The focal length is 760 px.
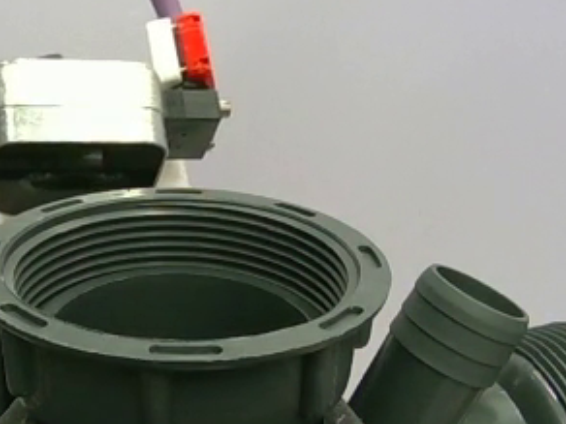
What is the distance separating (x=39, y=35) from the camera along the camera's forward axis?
587mm

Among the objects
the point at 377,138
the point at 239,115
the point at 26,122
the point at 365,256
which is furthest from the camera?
the point at 377,138

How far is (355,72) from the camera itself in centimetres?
67.0

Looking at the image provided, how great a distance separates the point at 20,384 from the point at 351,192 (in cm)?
61.2

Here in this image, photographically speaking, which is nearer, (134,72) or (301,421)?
(301,421)

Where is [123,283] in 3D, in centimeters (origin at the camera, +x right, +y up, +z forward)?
(-3.1, -1.4, 14.5)

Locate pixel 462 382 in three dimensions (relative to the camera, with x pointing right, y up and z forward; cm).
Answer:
(3.3, -3.2, 14.1)

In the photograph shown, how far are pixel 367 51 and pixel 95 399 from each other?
1.953 feet

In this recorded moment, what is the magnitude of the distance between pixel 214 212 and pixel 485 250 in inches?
26.59

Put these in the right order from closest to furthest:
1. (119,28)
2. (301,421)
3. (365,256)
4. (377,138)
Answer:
(301,421)
(365,256)
(119,28)
(377,138)

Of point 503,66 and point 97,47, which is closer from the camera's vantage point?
point 97,47

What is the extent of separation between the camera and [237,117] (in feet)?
2.134

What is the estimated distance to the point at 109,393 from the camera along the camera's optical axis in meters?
0.101

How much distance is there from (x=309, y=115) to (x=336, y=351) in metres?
0.569

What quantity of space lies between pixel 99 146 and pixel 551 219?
0.695 m

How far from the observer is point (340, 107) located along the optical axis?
0.678 metres

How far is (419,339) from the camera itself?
142 millimetres

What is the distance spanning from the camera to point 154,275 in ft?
0.483

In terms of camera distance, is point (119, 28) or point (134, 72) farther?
point (119, 28)

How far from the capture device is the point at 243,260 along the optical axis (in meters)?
0.148

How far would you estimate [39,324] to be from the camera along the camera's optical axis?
0.340ft

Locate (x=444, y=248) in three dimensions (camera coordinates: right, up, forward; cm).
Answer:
(15.9, -3.8, 77.0)

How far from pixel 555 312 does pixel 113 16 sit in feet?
1.836
